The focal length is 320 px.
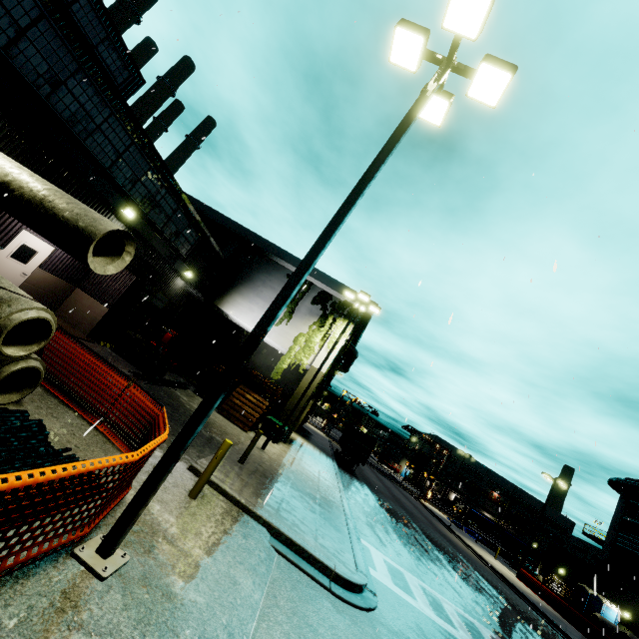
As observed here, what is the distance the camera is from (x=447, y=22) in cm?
567

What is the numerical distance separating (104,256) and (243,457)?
289 inches

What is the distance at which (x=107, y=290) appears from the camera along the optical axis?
14961 mm

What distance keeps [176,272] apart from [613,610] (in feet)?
151

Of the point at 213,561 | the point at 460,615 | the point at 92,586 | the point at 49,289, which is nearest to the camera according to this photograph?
the point at 92,586

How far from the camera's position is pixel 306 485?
43.6ft

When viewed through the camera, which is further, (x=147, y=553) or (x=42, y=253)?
(x=42, y=253)

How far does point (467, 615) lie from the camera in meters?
11.4

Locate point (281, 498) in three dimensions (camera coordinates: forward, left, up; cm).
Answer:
(986, 119, -553)

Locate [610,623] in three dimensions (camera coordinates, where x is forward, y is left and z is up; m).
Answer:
(24.69, -22.49, -23.49)

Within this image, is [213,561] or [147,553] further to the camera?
[213,561]

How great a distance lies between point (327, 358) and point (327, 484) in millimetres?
6632

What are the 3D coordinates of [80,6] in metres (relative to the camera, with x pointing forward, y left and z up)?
(10.75, 8.05, 10.53)

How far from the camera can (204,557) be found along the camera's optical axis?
208 inches

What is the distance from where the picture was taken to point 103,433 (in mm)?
7105

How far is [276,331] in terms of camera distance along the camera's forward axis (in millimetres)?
21750

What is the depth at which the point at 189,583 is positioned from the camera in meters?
4.56

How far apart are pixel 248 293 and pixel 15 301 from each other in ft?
56.7

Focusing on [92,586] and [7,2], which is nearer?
[92,586]

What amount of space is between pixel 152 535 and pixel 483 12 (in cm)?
1002

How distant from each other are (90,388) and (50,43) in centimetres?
897

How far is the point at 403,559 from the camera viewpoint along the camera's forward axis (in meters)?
13.1

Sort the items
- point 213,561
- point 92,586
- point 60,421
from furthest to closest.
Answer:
point 60,421 > point 213,561 > point 92,586
